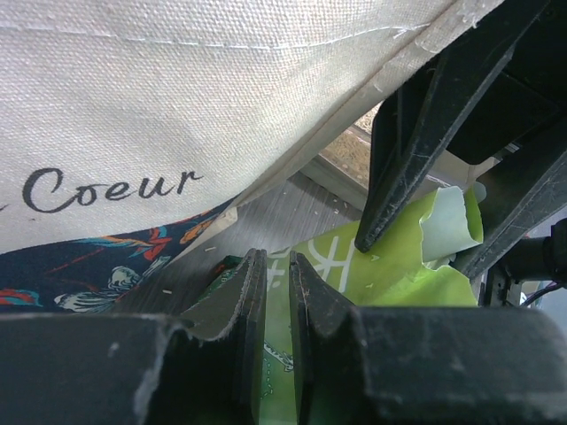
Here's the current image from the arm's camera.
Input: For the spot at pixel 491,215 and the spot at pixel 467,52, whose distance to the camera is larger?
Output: the spot at pixel 491,215
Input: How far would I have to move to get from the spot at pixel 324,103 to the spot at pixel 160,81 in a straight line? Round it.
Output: 5 cm
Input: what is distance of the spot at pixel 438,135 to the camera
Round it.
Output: 13 cm
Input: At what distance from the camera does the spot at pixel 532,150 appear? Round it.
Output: 14 cm
